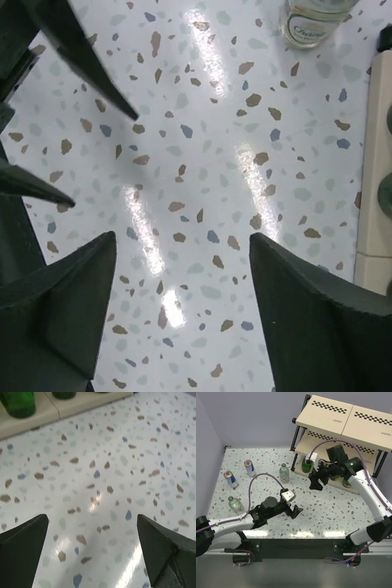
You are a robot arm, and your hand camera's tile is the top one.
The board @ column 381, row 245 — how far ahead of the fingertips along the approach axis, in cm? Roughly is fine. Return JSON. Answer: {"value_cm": 11}
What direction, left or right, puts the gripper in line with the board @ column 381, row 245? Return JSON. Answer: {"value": "right"}
